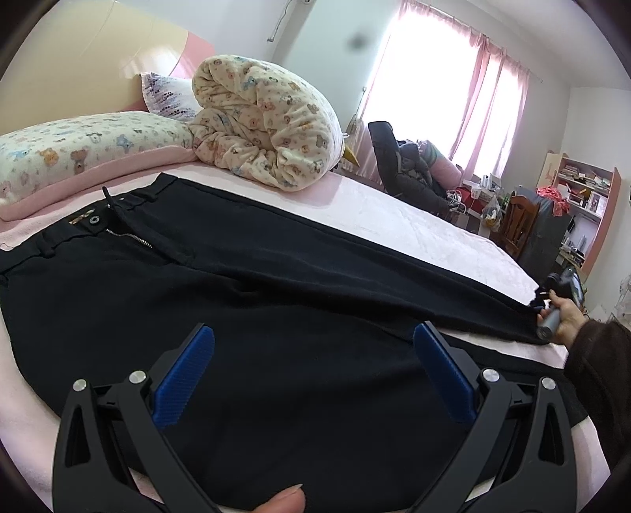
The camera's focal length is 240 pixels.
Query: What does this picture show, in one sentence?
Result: It shows black pants laid out on a bed in a bright bedroom, with blue-padded grippers in the foreground.
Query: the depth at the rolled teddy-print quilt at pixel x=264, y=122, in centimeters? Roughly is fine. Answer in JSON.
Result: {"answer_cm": 55}
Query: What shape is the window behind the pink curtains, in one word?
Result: Rectangular
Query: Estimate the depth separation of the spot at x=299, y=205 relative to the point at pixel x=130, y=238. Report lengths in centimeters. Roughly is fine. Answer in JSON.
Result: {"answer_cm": 33}
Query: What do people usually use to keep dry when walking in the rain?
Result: An umbrella or raincoat
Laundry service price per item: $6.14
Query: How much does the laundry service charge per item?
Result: $6.14 per item
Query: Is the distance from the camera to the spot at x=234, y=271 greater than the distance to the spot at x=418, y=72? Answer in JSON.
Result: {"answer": false}
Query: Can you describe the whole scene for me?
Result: A pair of black pants is spread out on a bed with a pale pink sheet, with patterned bedding and pillows near the headboard. Two dark gripper jaws with blue pads reach in from the bottom, and a hand at the right holds another dark device. In the background are a bright window with pink curtains, a dark chair piled with things and a cluttered shelf.
